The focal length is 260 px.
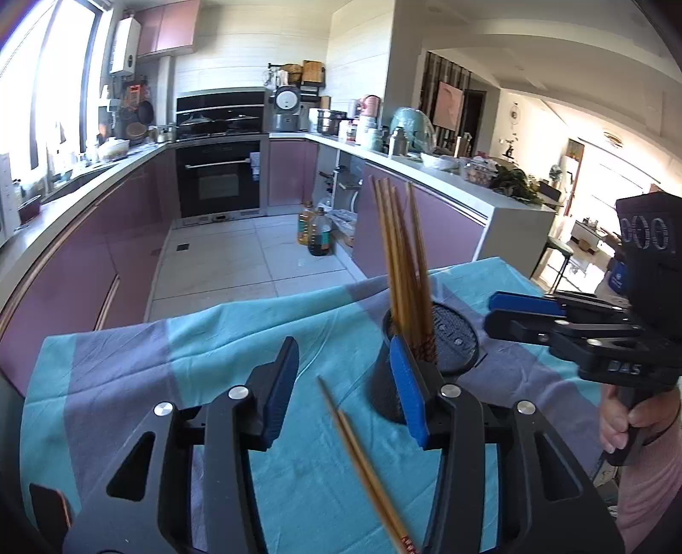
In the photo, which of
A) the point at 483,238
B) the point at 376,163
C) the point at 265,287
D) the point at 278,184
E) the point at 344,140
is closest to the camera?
the point at 483,238

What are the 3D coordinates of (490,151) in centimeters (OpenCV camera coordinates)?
(245.4, -207.3, 352.8)

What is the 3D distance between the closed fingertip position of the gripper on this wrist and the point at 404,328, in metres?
0.097

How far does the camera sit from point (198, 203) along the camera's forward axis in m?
1.951

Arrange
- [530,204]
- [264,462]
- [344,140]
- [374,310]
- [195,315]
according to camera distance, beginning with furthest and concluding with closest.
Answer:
[344,140] > [530,204] > [374,310] > [195,315] > [264,462]

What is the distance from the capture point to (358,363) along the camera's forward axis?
279mm

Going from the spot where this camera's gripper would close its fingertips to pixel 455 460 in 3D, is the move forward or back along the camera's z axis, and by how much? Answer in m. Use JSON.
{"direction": "back", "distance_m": 0.083}

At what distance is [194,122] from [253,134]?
1.827ft

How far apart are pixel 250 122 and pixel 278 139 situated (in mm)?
334

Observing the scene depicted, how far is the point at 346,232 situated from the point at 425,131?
2.790ft

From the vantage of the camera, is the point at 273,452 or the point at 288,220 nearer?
the point at 273,452

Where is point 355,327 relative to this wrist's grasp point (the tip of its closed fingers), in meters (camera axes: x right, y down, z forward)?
(0.015, 0.031, 0.191)

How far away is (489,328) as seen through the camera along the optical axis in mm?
135

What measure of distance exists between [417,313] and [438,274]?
0.246 meters

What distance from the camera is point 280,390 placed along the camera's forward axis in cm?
8.6

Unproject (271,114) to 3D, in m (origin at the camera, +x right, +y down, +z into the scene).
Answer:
(-0.680, -1.519, 2.079)

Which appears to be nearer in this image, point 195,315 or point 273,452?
point 273,452

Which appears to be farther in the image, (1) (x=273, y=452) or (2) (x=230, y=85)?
(2) (x=230, y=85)

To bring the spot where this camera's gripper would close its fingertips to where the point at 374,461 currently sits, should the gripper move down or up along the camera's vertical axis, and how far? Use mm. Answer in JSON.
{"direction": "down", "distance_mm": 129}

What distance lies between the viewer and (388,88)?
1419mm

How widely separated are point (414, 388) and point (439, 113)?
3753 millimetres

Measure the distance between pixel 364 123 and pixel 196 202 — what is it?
1.498 metres

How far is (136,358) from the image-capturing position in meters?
0.222

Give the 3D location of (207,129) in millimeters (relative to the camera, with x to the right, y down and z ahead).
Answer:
(-1146, -1226, 1748)

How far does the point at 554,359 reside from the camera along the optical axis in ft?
0.954

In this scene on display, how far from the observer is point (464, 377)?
0.272 m

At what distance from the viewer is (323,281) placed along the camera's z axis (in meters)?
1.616
